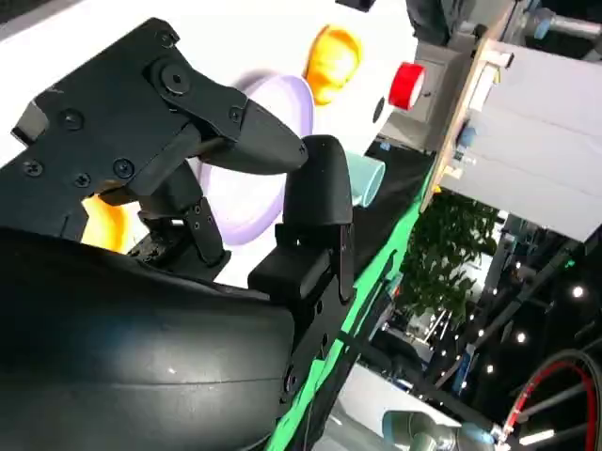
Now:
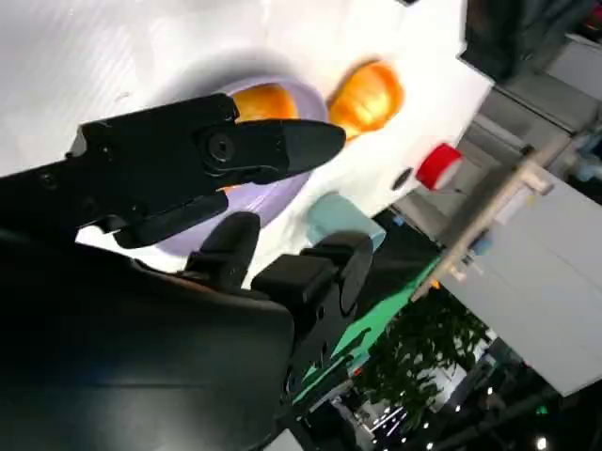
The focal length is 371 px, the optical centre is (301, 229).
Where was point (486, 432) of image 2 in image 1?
[527, 301]
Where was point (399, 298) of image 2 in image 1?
[411, 214]
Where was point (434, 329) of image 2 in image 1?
[449, 230]
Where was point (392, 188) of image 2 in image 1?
[374, 121]
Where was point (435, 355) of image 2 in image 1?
[459, 252]
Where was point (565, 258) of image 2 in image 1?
[547, 119]
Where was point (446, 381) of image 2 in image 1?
[476, 272]
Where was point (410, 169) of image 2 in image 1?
[383, 99]
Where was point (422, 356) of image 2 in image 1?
[447, 258]
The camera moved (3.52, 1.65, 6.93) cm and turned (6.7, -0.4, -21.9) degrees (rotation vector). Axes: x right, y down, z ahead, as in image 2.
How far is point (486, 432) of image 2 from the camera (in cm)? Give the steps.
Same point in image 1: (527, 301)
Lens distortion: small
Without the rotation = (527, 301) rotated by (-6.7, 0.4, 21.9) degrees = (487, 431)
Shift in x = 487 − 486 = 1 px, too small to triangulate
Estimated depth ≈ 432.0 cm
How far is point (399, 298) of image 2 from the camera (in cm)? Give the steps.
Same point in image 1: (411, 214)
Lens distortion: small
Without the rotation = (411, 214) rotated by (-6.7, 0.4, 21.9) degrees = (404, 300)
Shift in x = 404 − 399 = 5 px, too small to triangulate
Estimated depth ≈ 110.3 cm
